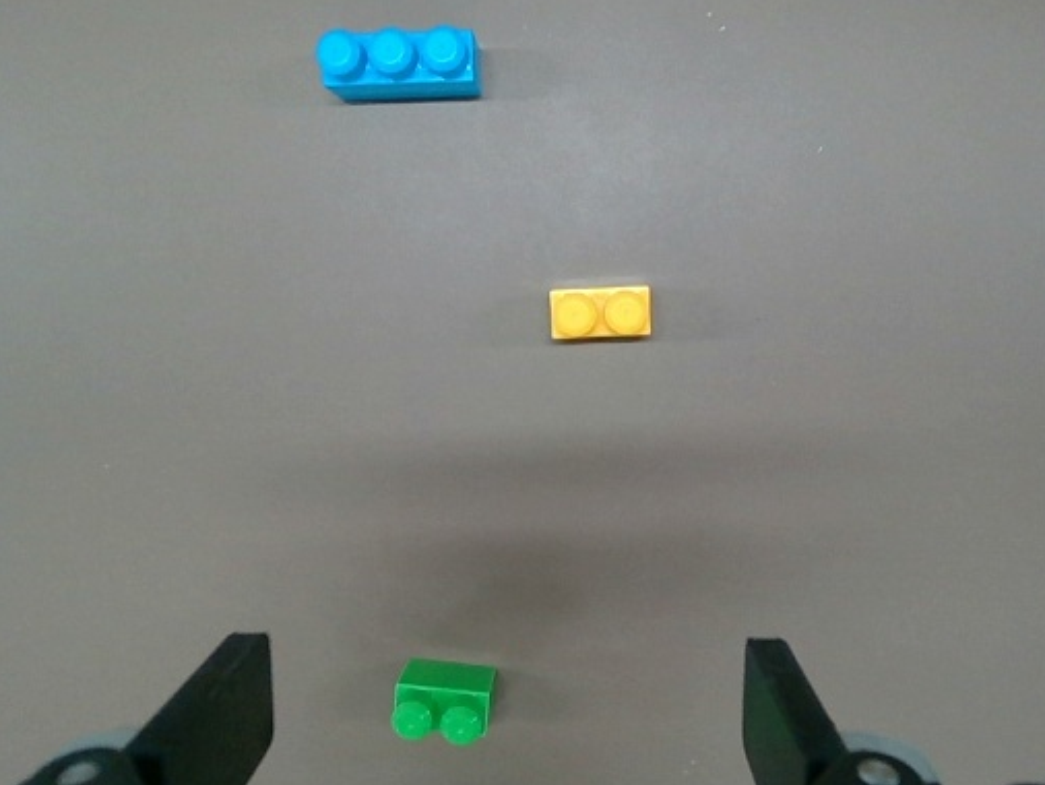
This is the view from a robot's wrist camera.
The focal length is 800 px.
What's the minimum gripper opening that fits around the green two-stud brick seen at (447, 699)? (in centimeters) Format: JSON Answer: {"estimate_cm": 6.4}
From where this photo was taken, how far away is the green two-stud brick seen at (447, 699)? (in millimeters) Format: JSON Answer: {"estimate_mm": 526}
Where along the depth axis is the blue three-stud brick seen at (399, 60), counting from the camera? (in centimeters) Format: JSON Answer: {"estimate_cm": 48.1}
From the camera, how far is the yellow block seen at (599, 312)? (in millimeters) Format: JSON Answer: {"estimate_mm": 504}
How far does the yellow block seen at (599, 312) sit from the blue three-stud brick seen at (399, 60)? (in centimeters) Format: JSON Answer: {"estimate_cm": 19.5}
